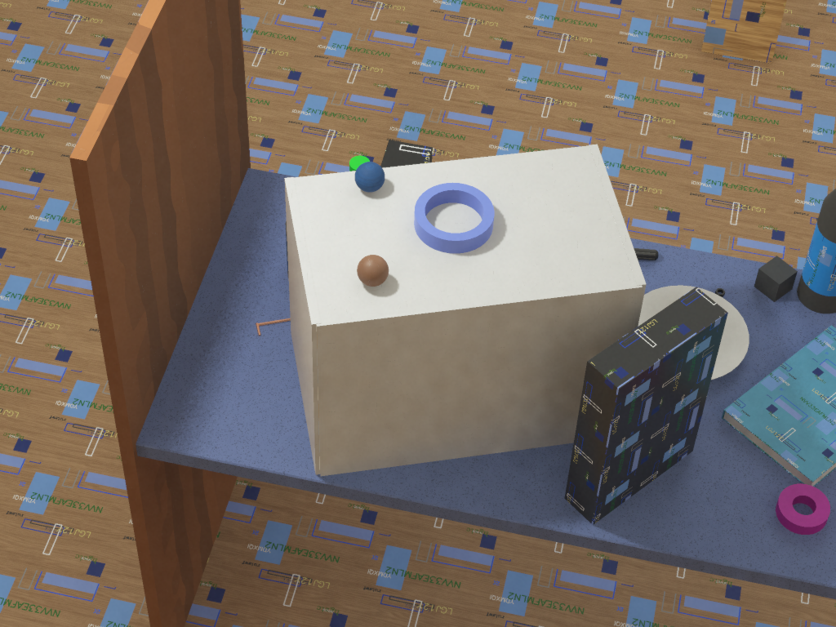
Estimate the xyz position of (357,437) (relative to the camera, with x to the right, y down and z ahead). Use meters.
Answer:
(-0.080, 0.165, 2.343)

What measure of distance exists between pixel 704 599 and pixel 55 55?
6.097ft

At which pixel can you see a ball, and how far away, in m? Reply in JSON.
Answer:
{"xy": [372, 270], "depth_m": 2.166}

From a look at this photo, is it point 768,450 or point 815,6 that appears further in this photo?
point 815,6

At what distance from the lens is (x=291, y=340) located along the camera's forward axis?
254.9 centimetres

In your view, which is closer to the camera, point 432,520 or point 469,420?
point 469,420

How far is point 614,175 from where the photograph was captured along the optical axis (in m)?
3.654

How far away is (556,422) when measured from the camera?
2400 mm

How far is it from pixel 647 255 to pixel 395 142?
0.430 metres

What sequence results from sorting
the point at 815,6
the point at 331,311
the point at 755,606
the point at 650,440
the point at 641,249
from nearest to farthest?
the point at 331,311 < the point at 650,440 < the point at 641,249 < the point at 755,606 < the point at 815,6

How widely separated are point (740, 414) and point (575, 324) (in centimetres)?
35.5

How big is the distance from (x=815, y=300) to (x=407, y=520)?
0.869 metres

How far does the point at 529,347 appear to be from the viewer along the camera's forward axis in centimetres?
226.0

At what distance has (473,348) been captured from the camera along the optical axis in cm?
224.1

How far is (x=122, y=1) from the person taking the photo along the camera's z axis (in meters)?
3.964

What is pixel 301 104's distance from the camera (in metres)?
3.764

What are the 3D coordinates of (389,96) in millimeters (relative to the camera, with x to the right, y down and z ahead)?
(-61, -467, 3787)

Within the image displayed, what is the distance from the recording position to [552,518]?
2364 mm
